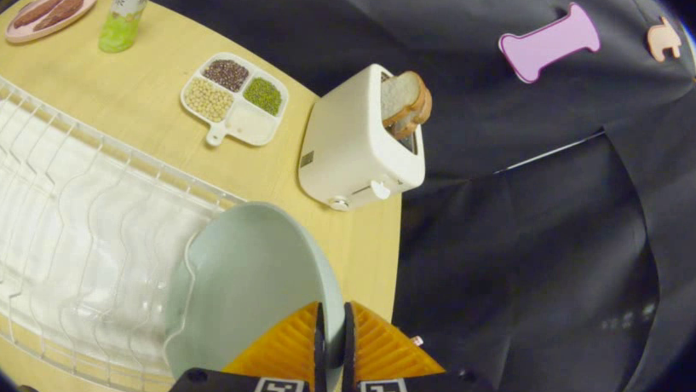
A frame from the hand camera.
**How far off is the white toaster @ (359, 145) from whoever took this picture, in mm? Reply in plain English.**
The range from the camera to the white toaster @ (359, 145) is 360 mm.

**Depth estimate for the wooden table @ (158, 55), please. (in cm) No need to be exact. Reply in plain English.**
Relative to the camera, the wooden table @ (158, 55) sits at a depth of 32 cm.

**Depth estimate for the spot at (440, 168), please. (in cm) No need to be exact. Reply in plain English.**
In this image, the depth of the spot at (440, 168) is roughly 85 cm.

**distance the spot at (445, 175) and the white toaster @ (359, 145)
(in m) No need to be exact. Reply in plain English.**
In the real scene, the spot at (445, 175) and the white toaster @ (359, 145) are separated by 0.60 m, point to point.

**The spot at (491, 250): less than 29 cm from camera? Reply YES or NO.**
NO

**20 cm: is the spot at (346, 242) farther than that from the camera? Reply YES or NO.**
YES

